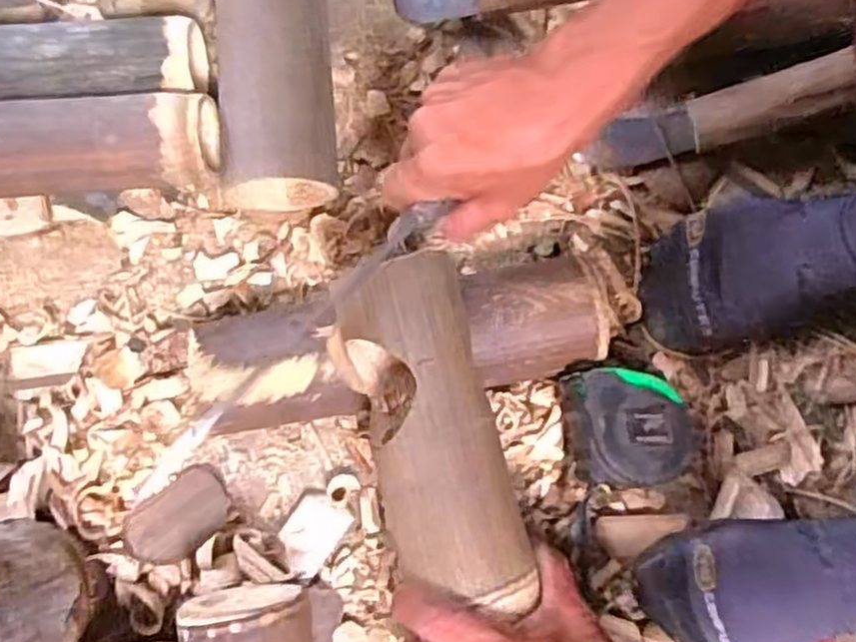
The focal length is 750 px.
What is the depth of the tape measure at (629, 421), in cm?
51.2
